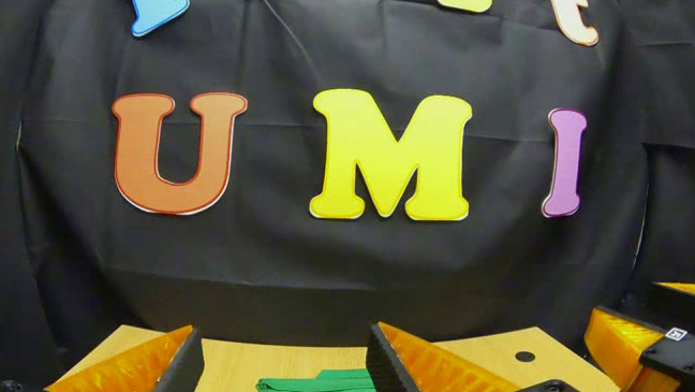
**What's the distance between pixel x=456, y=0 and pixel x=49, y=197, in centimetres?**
94.5 cm

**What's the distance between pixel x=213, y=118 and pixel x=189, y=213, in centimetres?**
20.4 cm

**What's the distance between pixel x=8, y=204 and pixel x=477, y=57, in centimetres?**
98.2 cm

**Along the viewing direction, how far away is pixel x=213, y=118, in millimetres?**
561 mm

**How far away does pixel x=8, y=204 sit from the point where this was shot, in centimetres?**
40.8 cm

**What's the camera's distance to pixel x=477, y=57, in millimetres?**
601 mm

